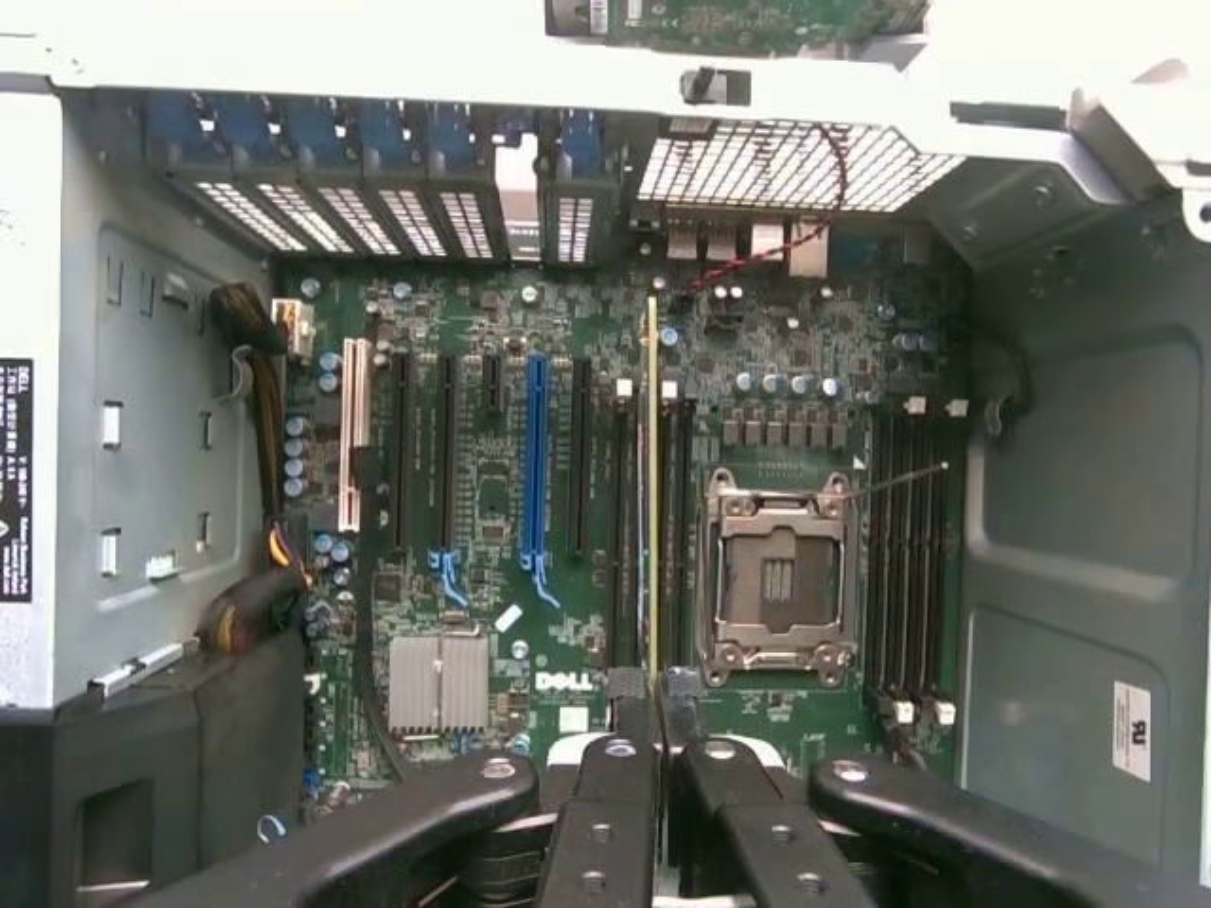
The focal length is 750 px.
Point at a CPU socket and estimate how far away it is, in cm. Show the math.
Position in the image: (780, 549)
Edges: (774, 668), (779, 492)
Size in pixels = √((779 − 774)² + (668 − 492)²) = 176 px
True size ≈ 8.3 cm
Depth = focal length × true size ÷ size in pixels = 750 × 8.3 ÷ 176 = 35.4 cm
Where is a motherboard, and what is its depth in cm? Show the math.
Position in the image: (540, 511)
Edges: (307, 531), (959, 504)
Size in pixels = √((959 − 307)² + (531 − 504)²) = 653 px
True size ≈ 30.9 cm
Depth = focal length × true size ÷ size in pixels = 750 × 30.9 ÷ 653 = 35.5 cm
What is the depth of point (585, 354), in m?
0.350
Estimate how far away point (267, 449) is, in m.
0.331
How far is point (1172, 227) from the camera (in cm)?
23.3
